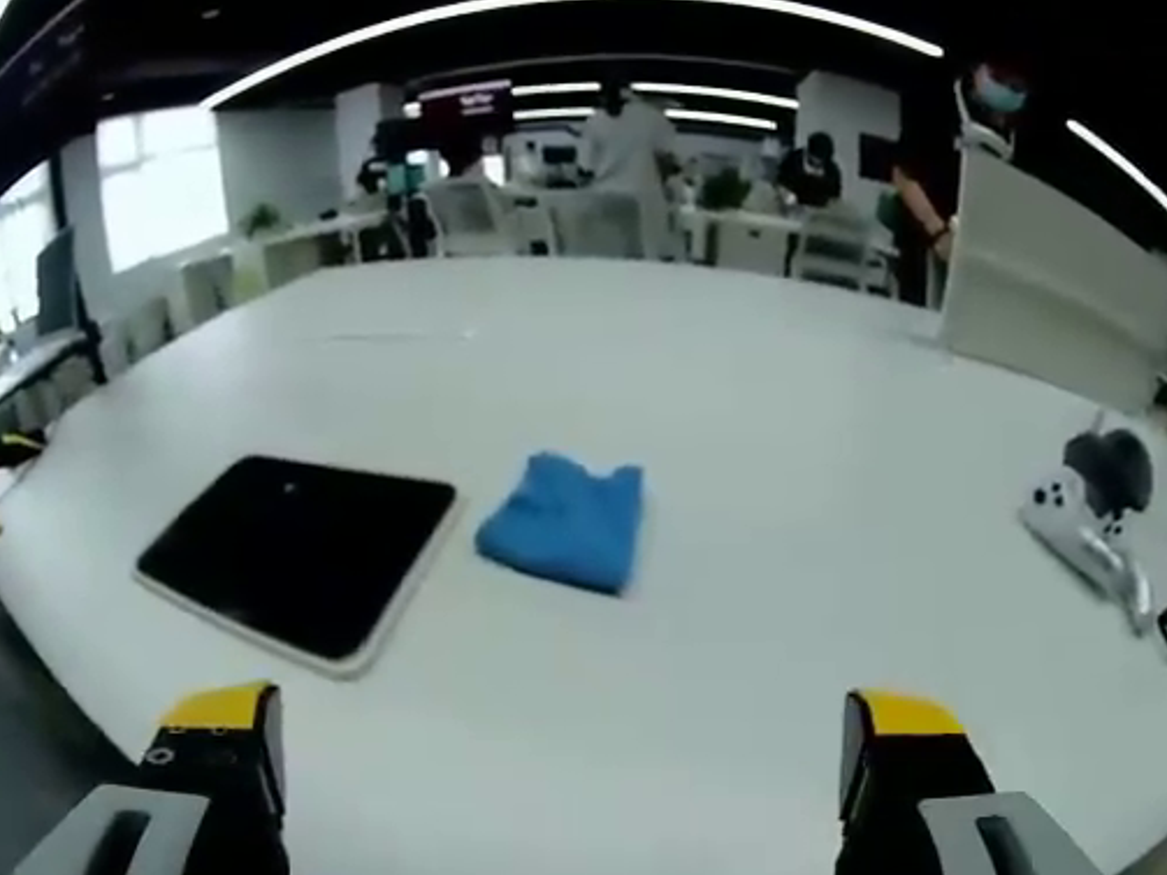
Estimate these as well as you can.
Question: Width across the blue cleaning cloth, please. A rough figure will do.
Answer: About 3 in.

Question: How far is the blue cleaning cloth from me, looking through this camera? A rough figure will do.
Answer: About 11 in.

